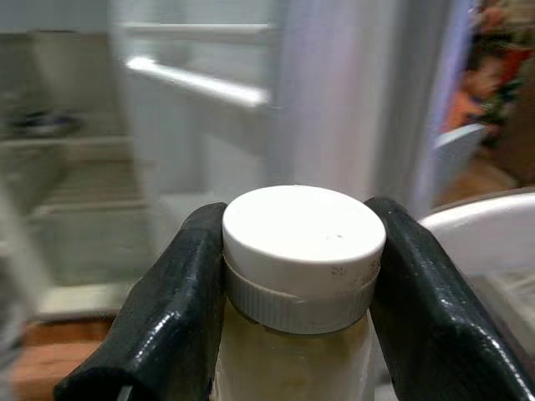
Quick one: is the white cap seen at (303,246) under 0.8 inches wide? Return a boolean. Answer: false
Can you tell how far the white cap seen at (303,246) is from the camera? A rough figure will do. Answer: 3 inches
